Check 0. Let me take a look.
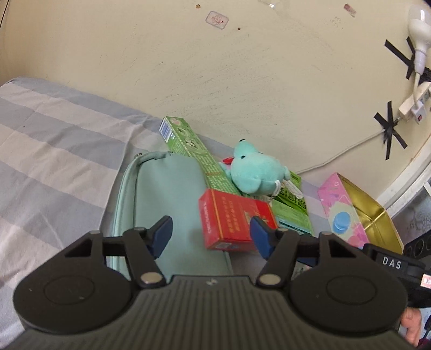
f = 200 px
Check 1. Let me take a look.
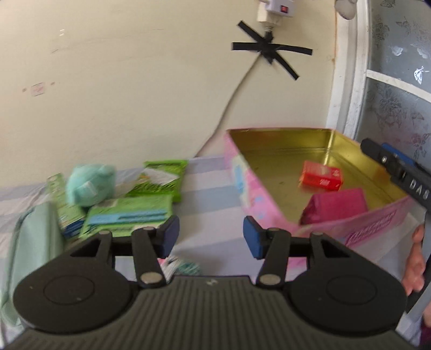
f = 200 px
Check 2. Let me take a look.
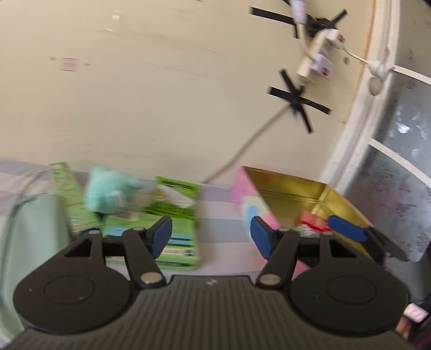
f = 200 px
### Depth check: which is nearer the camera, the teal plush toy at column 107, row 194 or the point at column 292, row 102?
The teal plush toy at column 107, row 194 is closer.

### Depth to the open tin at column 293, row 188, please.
Somewhere near 513 mm.

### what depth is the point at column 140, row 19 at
267 mm, roughly.

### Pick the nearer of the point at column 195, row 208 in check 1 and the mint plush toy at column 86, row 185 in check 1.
the mint plush toy at column 86, row 185 in check 1

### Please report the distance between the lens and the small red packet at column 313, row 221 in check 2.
About 391 mm from the camera.

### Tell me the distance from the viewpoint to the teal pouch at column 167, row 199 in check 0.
208 mm.

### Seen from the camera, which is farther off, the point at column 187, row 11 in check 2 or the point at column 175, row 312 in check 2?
That would be the point at column 187, row 11 in check 2.

